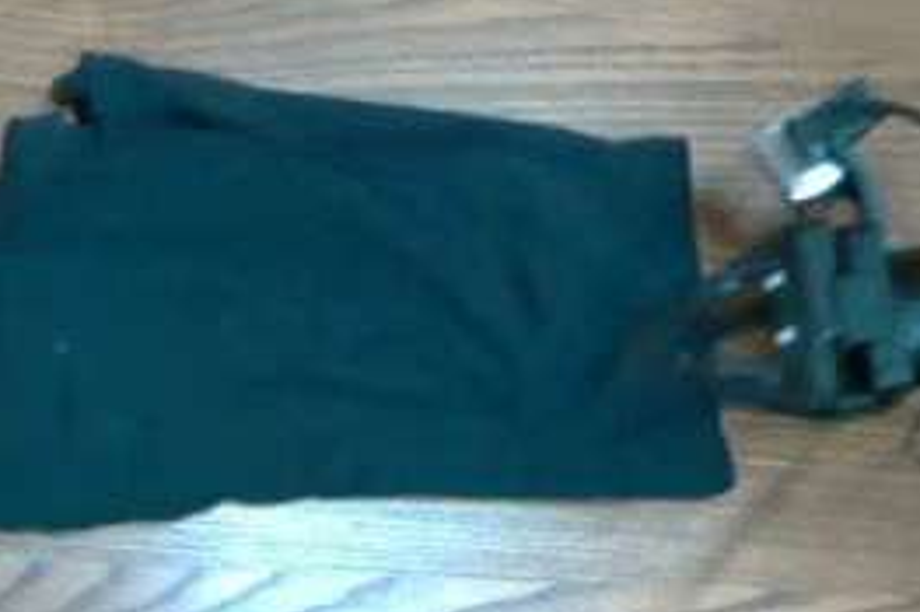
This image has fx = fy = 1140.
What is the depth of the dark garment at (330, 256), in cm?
51.9
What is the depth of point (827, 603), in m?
0.52
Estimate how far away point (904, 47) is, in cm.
64.8
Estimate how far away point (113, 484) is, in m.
0.45
